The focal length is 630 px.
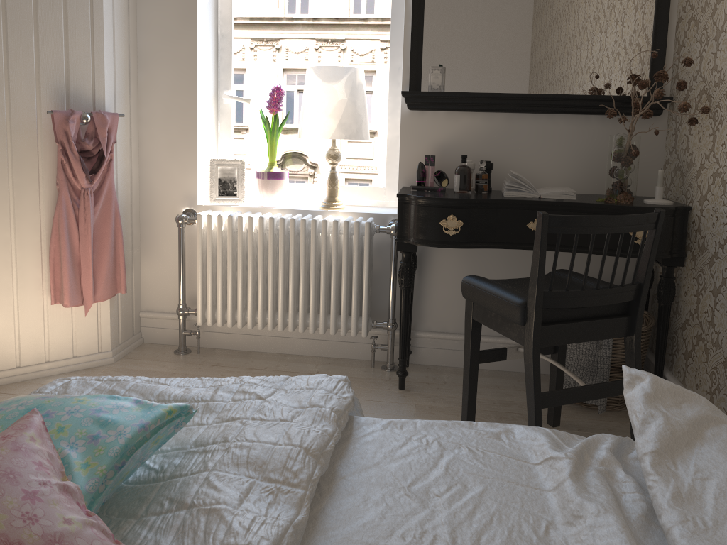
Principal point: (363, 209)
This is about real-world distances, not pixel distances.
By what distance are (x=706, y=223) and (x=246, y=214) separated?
6.05 feet

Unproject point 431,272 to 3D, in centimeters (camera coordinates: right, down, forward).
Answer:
(31, 29, 286)

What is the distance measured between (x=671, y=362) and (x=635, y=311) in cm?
70

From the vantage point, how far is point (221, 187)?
2.99m

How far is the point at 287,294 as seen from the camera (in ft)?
9.43

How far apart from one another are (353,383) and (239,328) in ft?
1.92

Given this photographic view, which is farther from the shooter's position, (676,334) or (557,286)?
(676,334)

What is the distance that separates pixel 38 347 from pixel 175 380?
1592 millimetres

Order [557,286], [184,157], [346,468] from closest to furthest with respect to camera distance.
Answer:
[346,468]
[557,286]
[184,157]

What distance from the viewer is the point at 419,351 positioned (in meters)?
2.89

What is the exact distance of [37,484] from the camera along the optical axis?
71 centimetres

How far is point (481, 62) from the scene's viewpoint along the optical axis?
2.71 meters

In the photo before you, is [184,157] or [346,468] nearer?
[346,468]

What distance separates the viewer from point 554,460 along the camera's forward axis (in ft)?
3.57

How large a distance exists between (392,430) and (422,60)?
1867 millimetres

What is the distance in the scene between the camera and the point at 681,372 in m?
2.36

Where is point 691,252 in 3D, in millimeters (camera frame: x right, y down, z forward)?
(1214, 159, 2322)

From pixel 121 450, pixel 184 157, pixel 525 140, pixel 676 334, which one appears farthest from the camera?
pixel 184 157

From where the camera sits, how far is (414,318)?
9.48ft

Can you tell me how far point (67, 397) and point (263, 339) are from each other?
2.02 m

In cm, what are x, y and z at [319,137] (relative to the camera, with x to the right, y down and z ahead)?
(-20, -32, 277)

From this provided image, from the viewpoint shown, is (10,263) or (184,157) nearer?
(10,263)

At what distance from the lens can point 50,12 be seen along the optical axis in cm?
250
